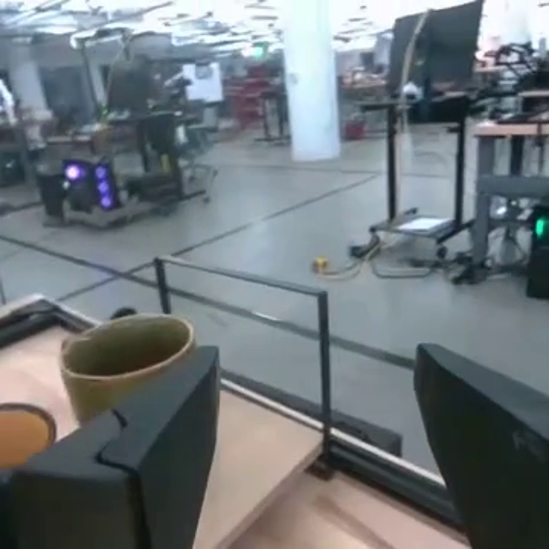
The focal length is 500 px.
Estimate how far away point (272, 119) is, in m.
5.76
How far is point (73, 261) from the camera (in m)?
3.80
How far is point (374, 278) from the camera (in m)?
3.02
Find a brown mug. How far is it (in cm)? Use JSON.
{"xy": [113, 357], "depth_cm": 41.4}
